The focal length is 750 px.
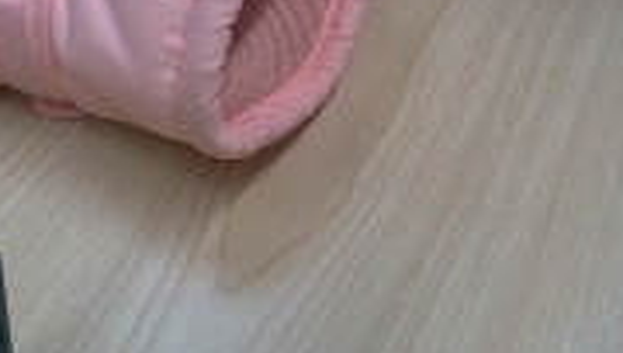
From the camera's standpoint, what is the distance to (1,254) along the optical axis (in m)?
0.151

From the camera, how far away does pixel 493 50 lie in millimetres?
191

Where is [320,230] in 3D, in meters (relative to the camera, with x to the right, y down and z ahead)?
(0.002, 0.011, 0.152)

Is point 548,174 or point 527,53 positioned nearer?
point 548,174

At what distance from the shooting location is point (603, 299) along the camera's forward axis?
0.138 m

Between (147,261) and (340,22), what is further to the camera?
(340,22)

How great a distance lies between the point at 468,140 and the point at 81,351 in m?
0.093

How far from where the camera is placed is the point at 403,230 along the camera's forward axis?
15.1 cm

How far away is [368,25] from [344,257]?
0.077 meters

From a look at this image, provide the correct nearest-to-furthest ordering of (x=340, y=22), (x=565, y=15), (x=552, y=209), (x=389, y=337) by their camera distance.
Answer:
(x=389, y=337)
(x=552, y=209)
(x=340, y=22)
(x=565, y=15)

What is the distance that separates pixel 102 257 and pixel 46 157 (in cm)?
3.4

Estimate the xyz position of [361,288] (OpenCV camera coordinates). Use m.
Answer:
(0.010, 0.022, 0.142)

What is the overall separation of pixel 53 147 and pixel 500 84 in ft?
0.344

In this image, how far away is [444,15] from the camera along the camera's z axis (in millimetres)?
202

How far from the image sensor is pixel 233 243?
5.93 inches

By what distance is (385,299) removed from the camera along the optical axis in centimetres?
14.0

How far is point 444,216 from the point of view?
0.504 feet

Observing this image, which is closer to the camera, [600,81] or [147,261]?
[147,261]

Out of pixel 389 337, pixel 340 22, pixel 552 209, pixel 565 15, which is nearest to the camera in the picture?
pixel 389 337

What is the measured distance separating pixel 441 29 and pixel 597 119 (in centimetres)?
4.7

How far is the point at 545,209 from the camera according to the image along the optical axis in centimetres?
15.4

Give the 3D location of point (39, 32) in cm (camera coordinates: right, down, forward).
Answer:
(-5.4, -2.8, 15.4)

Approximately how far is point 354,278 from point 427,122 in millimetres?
47
